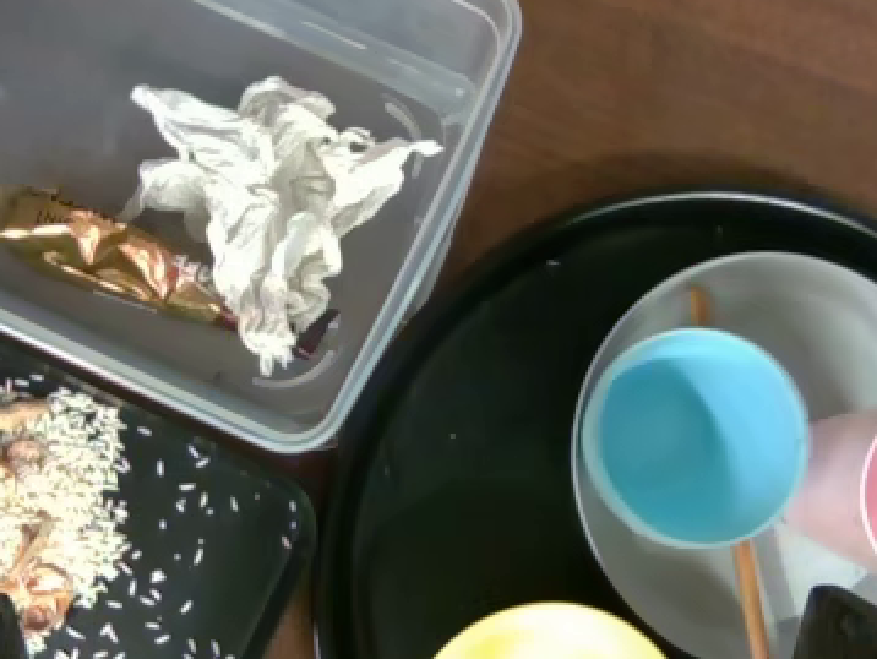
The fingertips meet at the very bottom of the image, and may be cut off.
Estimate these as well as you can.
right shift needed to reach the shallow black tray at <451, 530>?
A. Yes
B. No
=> A
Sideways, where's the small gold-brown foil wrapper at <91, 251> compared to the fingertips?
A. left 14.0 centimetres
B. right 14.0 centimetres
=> A
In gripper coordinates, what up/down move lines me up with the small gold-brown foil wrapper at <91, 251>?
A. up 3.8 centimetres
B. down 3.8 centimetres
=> B
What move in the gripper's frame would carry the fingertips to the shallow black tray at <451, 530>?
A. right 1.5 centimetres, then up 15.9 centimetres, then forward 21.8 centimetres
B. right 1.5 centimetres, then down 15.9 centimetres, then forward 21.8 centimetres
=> B
